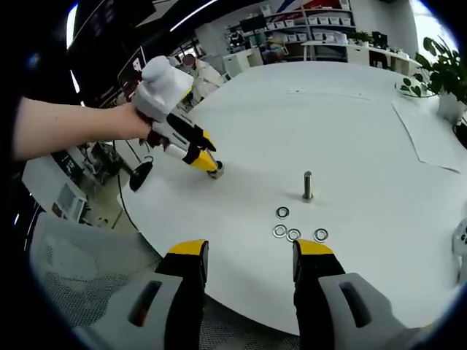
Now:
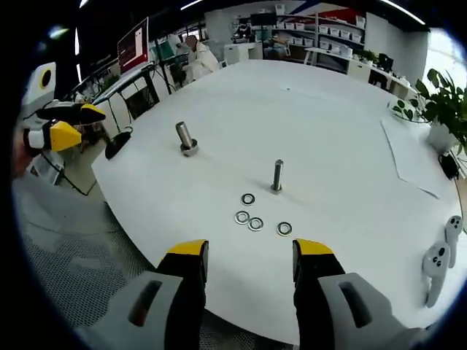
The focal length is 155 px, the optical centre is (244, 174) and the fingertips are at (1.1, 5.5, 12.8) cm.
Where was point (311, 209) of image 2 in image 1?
[343, 212]
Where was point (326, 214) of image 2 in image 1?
[358, 214]
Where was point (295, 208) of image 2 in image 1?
[329, 214]
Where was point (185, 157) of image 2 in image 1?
[213, 179]
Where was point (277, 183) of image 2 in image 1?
[308, 193]
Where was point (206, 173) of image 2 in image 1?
[237, 193]
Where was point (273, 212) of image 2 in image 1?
[308, 221]
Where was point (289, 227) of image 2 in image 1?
[325, 233]
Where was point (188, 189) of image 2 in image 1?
[222, 212]
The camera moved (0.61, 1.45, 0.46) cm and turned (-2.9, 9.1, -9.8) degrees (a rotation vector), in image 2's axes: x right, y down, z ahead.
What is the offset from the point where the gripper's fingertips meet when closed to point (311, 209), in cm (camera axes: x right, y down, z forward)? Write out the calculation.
In image 1: (343, 212)
Lens distortion: too large to triangulate
Depth by eye ≈ 19.7 cm
Right of the camera ≈ 9.2 cm
Down from the camera ≈ 4.9 cm
Offset = (right, down, depth) - fingertips = (9.2, 4.9, 19.7) - (1.1, 5.5, 12.8) = (8.1, -0.6, 6.9) cm
Would the fingertips close on that exact spot? no
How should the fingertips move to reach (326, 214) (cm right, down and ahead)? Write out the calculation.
In image 1: (358, 214)
Lens distortion: too large to triangulate
Depth by eye ≈ 18.9 cm
Right of the camera ≈ 11.4 cm
Down from the camera ≈ 5.5 cm
Offset = (right, down, depth) - fingertips = (11.4, 5.5, 18.9) - (1.1, 5.5, 12.8) = (10.3, 0.0, 6.1) cm
Would the fingertips close on that exact spot? no
